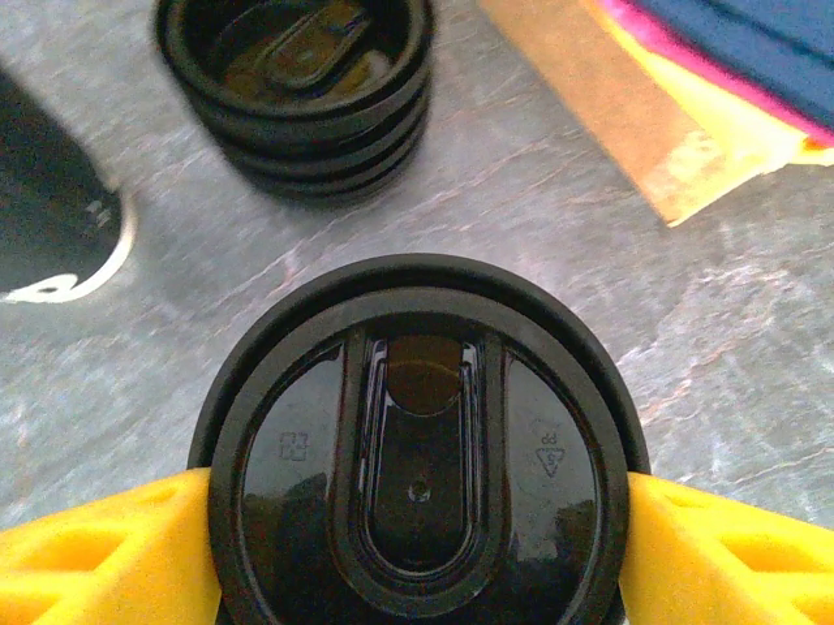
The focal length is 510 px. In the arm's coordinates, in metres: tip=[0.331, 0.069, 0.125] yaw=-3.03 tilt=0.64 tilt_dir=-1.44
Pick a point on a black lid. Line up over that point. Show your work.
Black lid: at (417, 442)
Spot straight below the gripper: (424, 499)
Gap right in the image ~ -0.001 m
Gap up in the image ~ 0.011 m
Image right, in the arm's axes = (cos(yaw), sin(yaw)) = (cos(-3.03), sin(-3.03)) = (-0.994, -0.111)
Image up, in the arm's axes = (-sin(yaw), cos(yaw)) = (0.111, -0.994)
Move = gap right * image right + gap up * image up = -0.001 * (-0.994, -0.111) + 0.011 * (0.111, -0.994) = (0.002, -0.011) m
New position = tip + move = (0.331, 0.069) + (0.002, -0.011) = (0.333, 0.058) m
Distance to move = sqrt(0.002**2 + (-0.011)**2) = 0.011 m
Lined up already (within 0.02 m)? 0.011 < 0.02, so yes
